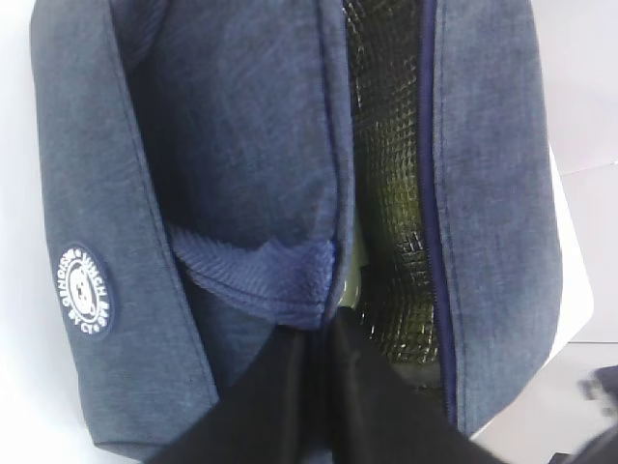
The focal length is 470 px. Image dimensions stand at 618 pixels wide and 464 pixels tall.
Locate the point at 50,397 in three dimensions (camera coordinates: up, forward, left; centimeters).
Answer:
(-7.8, 20.6, 11.1)

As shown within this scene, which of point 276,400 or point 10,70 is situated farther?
point 10,70

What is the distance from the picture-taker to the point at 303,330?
0.337 feet

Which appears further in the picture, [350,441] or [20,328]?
[20,328]

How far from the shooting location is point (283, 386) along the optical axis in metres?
0.082

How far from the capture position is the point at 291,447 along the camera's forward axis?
0.215 feet

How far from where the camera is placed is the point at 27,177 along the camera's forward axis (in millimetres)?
212

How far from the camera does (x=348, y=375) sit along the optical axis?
0.084m

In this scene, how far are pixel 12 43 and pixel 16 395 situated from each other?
15.3 cm

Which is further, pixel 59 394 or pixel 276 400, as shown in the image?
pixel 59 394

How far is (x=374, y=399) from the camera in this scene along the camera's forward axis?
7.8 centimetres

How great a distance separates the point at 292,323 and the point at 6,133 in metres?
0.179

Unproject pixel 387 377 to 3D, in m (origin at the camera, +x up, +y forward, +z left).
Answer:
(-0.029, 0.086, -0.014)

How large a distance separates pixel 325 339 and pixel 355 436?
0.107 ft

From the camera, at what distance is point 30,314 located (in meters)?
0.206

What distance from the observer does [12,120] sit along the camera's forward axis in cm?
21.1

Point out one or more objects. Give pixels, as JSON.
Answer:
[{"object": "white logo", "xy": [85, 291]}, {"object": "handle", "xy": [256, 275]}]
